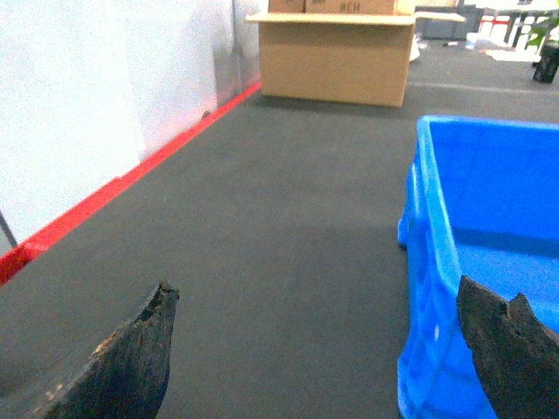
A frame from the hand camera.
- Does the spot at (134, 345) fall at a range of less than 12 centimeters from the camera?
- yes
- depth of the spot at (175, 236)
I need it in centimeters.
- 53.3 centimeters
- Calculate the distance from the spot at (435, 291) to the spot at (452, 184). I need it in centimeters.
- 29.5 centimeters
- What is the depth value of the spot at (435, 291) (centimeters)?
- 23.3 centimeters
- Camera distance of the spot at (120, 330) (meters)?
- 0.080 meters
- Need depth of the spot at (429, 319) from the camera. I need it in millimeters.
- 258 millimeters
